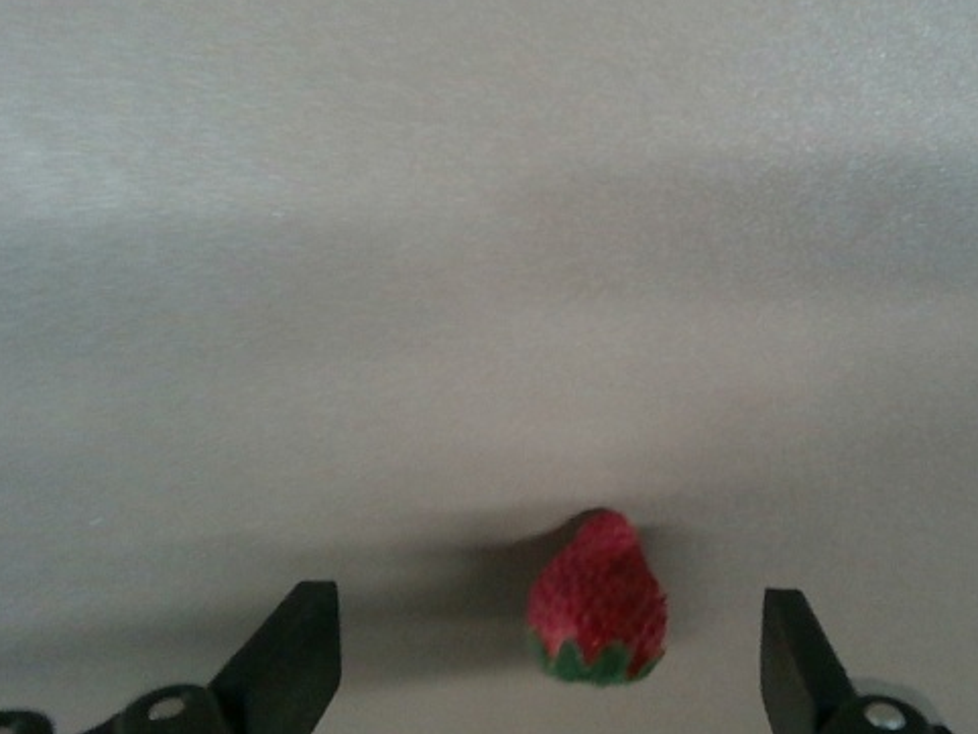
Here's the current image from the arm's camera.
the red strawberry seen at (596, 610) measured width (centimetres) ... 2.9
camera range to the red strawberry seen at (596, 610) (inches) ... 6.3
